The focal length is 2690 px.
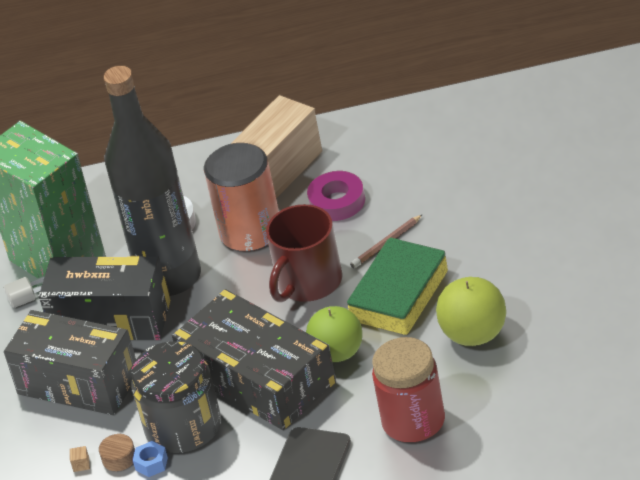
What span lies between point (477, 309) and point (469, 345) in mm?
50

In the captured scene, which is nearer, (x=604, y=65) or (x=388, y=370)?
(x=388, y=370)

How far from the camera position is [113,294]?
298.9 cm

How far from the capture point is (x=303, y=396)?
2.90 meters

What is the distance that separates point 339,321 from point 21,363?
35.3 cm

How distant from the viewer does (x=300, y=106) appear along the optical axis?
3.18m

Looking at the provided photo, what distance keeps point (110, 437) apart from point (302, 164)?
469 millimetres

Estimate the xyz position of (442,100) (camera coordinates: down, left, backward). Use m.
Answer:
(-0.169, -0.148, -3.258)

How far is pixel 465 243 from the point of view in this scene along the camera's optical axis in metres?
3.07

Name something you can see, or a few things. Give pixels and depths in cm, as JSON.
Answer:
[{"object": "block", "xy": [285, 139], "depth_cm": 314.8}]

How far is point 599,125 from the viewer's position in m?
3.18

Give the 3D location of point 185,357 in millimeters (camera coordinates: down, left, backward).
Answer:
(125, 143, -2867)

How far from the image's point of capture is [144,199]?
9.765 feet

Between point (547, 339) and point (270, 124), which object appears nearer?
point (547, 339)

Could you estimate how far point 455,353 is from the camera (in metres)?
2.95

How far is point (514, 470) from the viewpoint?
2.81m

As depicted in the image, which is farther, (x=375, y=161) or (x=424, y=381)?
(x=375, y=161)

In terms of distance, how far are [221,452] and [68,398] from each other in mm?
194
